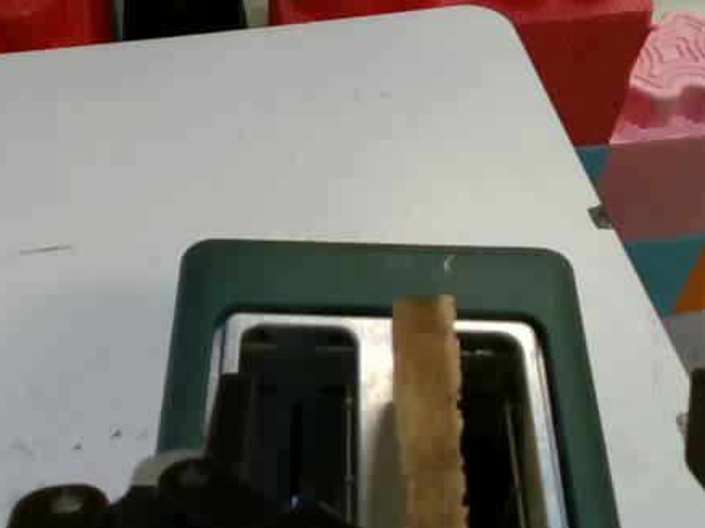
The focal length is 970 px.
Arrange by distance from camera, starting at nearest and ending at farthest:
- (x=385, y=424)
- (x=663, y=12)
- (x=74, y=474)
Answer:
1. (x=385, y=424)
2. (x=74, y=474)
3. (x=663, y=12)

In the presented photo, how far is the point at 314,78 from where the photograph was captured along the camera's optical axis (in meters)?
0.60

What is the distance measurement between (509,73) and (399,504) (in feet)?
1.34

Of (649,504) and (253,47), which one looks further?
(253,47)

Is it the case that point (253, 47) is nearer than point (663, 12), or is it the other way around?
point (253, 47)

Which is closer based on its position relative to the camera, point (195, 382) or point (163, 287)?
point (195, 382)

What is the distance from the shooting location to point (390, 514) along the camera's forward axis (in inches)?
10.19

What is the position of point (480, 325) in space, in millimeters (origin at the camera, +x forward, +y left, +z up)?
(297, -38, -19)

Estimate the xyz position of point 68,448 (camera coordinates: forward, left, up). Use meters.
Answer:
(0.441, 0.129, -0.084)

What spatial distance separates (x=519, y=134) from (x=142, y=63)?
23.7 centimetres

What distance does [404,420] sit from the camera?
223mm

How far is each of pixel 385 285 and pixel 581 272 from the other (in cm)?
23.8

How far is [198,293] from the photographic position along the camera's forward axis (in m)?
0.30

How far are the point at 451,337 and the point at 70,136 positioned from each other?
0.39m

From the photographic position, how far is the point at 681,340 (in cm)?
120.4

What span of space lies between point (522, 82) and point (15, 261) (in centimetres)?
32.1

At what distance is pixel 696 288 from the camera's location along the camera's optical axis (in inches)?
46.00

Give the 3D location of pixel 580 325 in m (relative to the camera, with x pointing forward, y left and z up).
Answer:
(0.305, -0.069, -0.019)

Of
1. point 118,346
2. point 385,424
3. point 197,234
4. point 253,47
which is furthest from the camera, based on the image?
point 253,47

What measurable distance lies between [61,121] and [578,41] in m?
0.45

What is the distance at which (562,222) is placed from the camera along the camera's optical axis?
538 millimetres

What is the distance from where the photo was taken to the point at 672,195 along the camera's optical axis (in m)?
1.01

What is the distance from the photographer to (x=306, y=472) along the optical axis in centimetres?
35.2
